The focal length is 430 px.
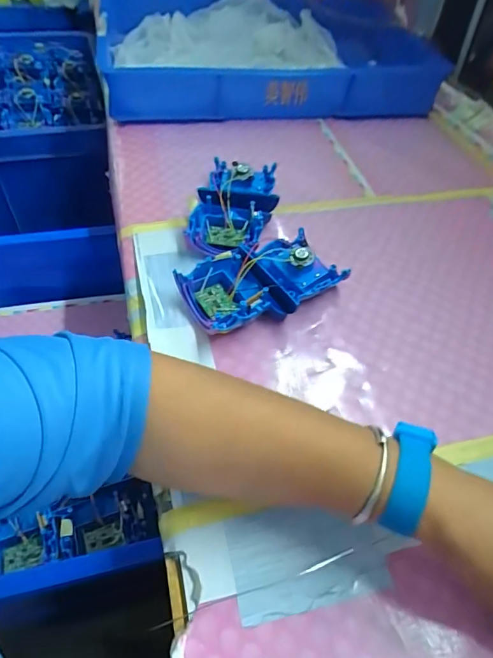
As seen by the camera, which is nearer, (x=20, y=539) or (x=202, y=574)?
(x=202, y=574)

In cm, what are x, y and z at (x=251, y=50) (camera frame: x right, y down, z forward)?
(0.9, -51.2, 78.5)

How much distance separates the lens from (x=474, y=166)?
62.5 centimetres

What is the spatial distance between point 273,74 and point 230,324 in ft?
1.350

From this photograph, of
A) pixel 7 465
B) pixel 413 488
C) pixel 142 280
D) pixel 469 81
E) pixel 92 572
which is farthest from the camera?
pixel 469 81

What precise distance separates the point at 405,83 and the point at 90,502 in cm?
72.9

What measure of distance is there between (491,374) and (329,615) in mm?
265

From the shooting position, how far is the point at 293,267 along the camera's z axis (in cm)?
43.5

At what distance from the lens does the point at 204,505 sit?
321 mm

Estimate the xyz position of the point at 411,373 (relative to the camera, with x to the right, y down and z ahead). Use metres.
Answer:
(0.157, 0.042, 0.406)

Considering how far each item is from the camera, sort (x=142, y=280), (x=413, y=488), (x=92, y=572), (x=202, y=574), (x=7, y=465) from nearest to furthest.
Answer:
(x=7, y=465) < (x=413, y=488) < (x=202, y=574) < (x=92, y=572) < (x=142, y=280)

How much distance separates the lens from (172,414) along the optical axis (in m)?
0.260

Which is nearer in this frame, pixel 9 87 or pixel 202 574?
pixel 202 574

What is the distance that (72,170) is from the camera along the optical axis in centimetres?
75.6

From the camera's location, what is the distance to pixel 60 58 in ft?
2.927

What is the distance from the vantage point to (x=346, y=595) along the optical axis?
0.292m

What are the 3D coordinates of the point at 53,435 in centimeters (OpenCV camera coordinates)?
(-10.3, 5.7, 22.7)

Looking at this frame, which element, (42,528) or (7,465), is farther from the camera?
(42,528)

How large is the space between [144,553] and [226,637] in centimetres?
14.7

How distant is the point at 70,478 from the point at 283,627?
16.9 cm

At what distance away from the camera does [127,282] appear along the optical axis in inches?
17.82

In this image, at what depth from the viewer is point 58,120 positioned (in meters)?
0.748

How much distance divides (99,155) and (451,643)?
78.7cm
